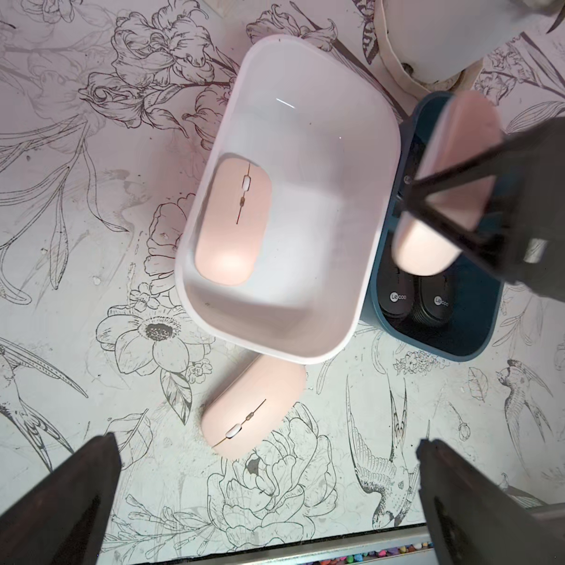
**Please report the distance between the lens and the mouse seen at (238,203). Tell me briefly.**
Approximately 28.6 centimeters.

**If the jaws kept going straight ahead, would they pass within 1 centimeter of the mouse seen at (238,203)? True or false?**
False.

